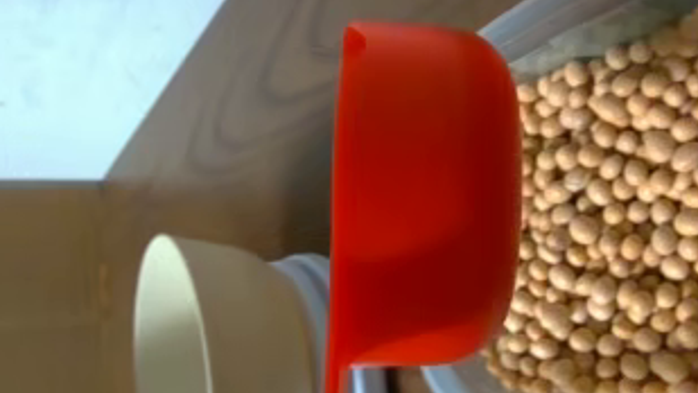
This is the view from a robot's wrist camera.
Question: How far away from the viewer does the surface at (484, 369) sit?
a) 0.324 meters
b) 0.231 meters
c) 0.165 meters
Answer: b

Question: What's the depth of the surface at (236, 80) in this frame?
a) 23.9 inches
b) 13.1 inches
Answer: a

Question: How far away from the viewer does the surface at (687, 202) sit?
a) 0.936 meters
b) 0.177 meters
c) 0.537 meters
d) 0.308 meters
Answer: b

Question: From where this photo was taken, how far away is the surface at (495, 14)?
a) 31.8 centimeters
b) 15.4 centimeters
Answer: a

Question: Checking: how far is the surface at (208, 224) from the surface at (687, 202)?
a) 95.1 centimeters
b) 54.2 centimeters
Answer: b

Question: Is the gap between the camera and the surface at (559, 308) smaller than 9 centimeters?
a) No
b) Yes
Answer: a

